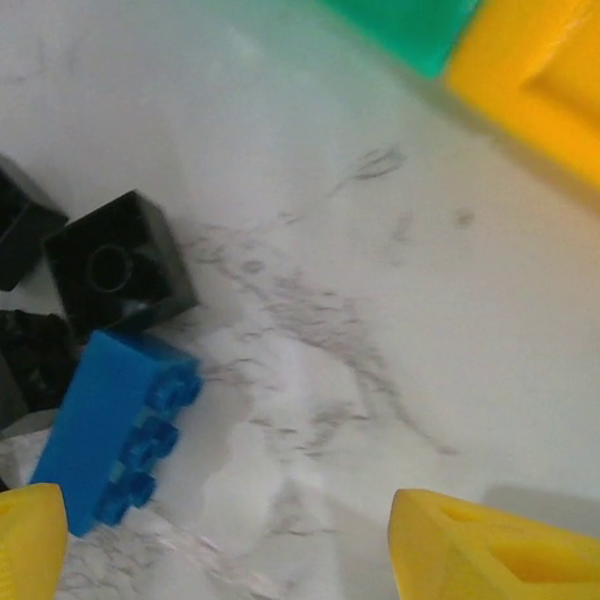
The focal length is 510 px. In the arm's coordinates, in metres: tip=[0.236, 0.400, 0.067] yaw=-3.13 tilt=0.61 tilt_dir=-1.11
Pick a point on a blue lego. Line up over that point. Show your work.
Blue lego: at (117, 430)
Spot straight below the gripper: (282, 466)
Error right in the image ≈ -0.034 m
Error up in the image ≈ 0.012 m
Image right, in the arm's axes = (cos(yaw), sin(yaw)) = (cos(-3.13), sin(-3.13)) = (-1.000, -0.012)
Image up, in the arm's axes = (-sin(yaw), cos(yaw)) = (0.012, -1.000)
Move = error right · image right + error up · image up = -0.034 · (-1.000, -0.012) + 0.012 · (0.012, -1.000) = (0.034, -0.012) m
Target = tip + move = (0.236, 0.400) + (0.034, -0.012) = (0.270, 0.388) m
Distance to move = √(0.034² + (-0.012)²) = 0.036 m
Lined up already (within 0.02 m)? 0.036 ≥ 0.02, so no
